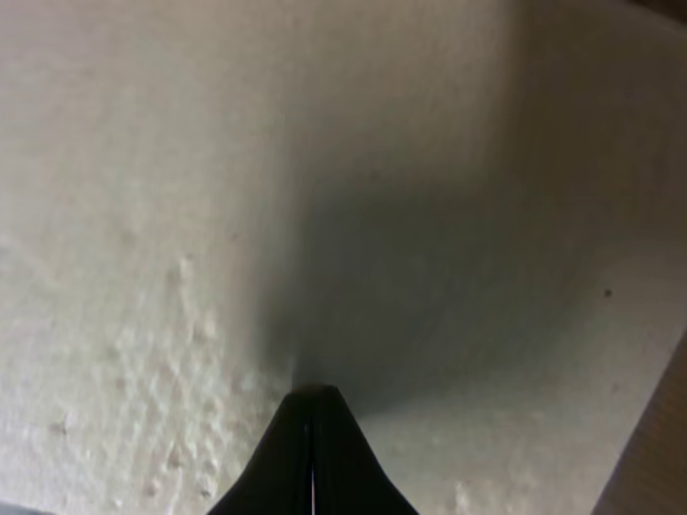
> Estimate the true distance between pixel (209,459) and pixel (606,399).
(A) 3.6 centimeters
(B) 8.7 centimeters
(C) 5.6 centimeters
B
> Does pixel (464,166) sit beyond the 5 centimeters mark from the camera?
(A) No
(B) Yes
B
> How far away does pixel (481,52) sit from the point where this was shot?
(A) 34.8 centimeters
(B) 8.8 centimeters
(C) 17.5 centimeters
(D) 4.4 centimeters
B
